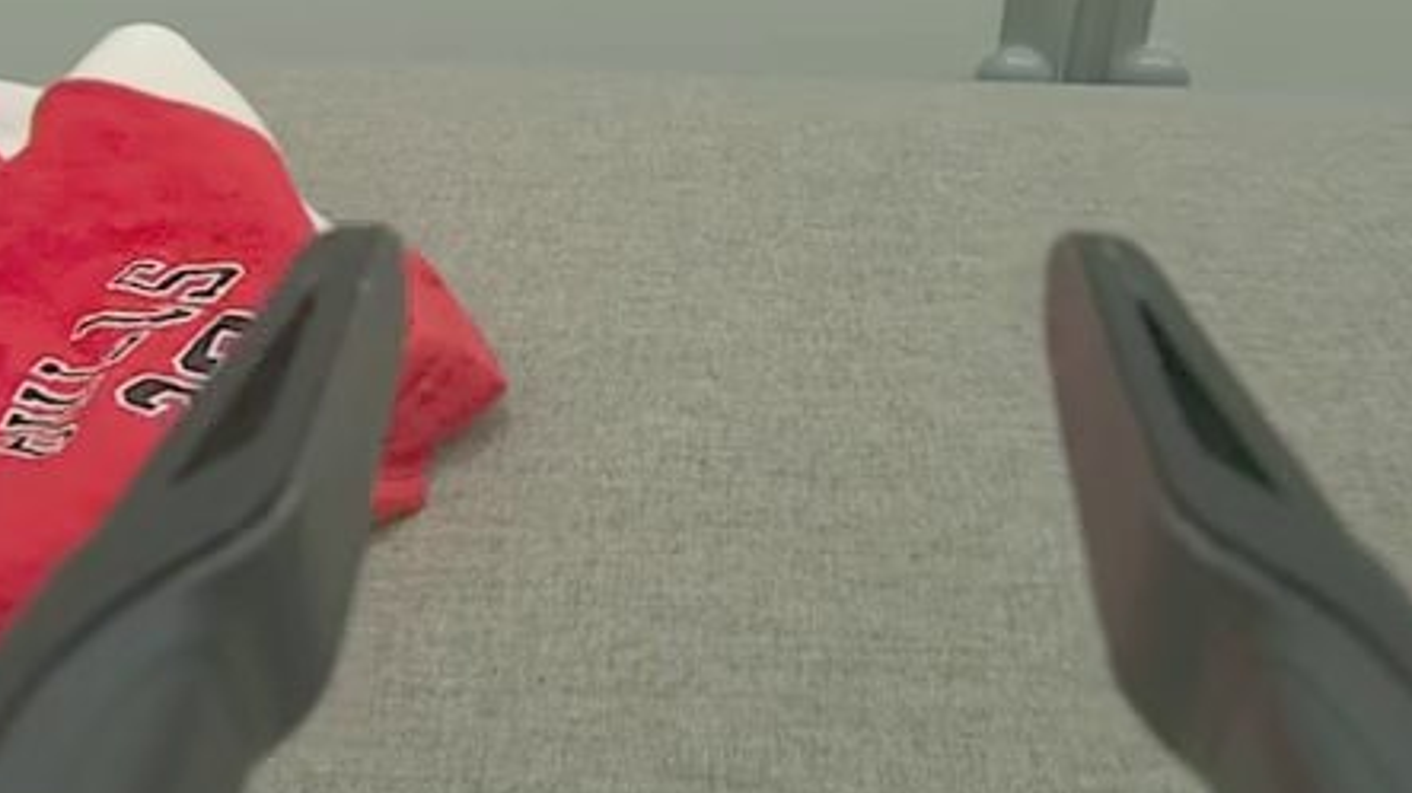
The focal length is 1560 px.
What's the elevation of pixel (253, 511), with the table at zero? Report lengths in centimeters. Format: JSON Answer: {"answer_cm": 14.4}
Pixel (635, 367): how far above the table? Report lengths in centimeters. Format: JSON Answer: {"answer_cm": 0.0}
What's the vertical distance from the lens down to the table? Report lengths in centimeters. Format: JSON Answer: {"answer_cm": 20.0}
